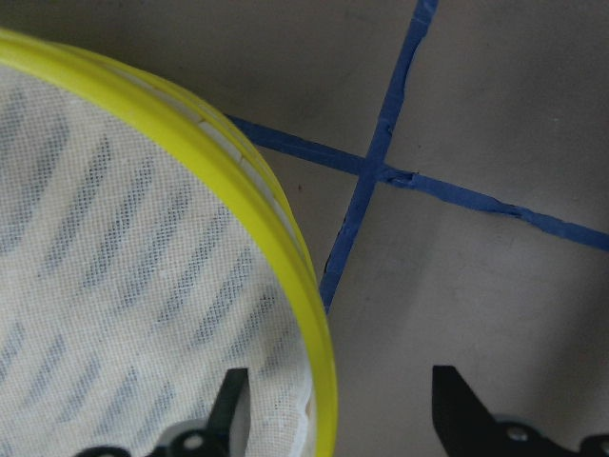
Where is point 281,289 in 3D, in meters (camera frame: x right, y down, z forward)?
(-0.008, 0.020, 0.147)

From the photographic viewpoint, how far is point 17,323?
0.15 metres

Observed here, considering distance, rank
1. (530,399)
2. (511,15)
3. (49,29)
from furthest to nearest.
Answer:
(530,399) > (511,15) > (49,29)

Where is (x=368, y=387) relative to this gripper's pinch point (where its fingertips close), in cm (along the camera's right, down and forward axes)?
(2.7, 4.1, 11.6)

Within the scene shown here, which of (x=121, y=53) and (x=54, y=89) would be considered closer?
(x=54, y=89)

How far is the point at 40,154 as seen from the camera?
0.426 feet

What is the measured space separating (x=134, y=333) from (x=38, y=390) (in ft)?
0.14

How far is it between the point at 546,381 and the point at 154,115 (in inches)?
11.63

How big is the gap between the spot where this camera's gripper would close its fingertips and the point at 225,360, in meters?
0.04

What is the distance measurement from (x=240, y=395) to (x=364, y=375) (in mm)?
158

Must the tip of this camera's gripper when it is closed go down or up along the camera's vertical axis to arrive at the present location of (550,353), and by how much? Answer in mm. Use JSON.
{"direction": "down", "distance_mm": 23}

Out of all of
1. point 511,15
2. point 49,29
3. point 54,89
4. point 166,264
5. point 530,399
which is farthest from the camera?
point 530,399

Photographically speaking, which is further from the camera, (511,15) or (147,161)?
(511,15)

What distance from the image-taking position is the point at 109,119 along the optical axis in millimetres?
125

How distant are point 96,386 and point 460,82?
0.713 ft

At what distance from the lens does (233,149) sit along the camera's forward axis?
0.12 meters

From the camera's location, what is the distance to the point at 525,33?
22.7cm

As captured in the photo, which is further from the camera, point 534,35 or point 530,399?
point 530,399

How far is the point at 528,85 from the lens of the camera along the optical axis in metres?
0.23

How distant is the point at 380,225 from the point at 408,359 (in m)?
0.09

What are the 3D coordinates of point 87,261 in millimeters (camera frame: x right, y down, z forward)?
(-72, 11, 146)

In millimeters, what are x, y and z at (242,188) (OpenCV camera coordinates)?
(-17, -11, 115)

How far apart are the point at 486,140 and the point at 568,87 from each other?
5.2cm

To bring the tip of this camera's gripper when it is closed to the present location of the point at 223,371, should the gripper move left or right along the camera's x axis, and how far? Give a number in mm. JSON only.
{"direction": "left", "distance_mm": 43}

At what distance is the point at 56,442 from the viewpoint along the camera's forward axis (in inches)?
6.54

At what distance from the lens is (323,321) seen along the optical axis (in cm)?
13.0

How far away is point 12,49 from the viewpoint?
0.340 feet
